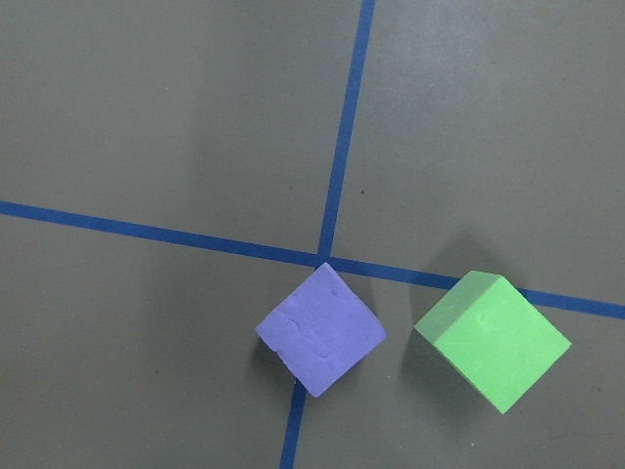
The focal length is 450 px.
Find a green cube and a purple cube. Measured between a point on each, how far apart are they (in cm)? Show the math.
Green cube: at (490, 339), depth ≈ 27.4 cm
Purple cube: at (321, 331), depth ≈ 28.1 cm
Gap across the image ≈ 10.3 cm
Depth gap = 28.1 − 27.4 = 0.7 cm
Straight-line distance = √(gap across the image² + depth gap²) = √(10.3² + 0.7²) = 10.3 cm
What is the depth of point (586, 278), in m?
0.332
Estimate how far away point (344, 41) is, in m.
0.344
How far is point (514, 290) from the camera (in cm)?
27.5
